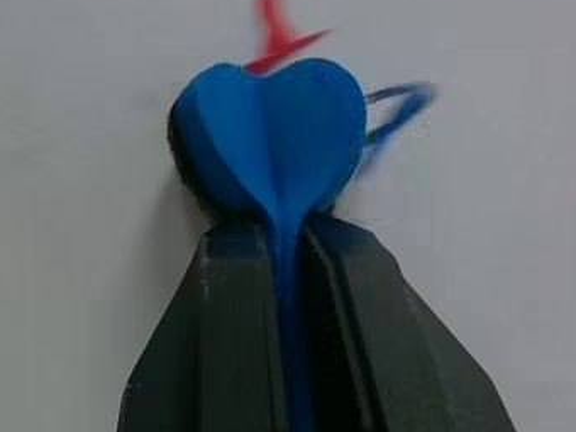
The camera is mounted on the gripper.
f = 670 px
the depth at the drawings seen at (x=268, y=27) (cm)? 12.1 cm.
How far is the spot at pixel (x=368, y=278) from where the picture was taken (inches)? 3.1 in.
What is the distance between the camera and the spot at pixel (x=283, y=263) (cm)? 9.4 cm.
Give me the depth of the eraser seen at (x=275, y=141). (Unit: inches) 4.2 in.
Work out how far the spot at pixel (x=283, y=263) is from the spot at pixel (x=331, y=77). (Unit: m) 0.034 m.
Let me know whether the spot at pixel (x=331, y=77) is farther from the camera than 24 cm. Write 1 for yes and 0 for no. 0
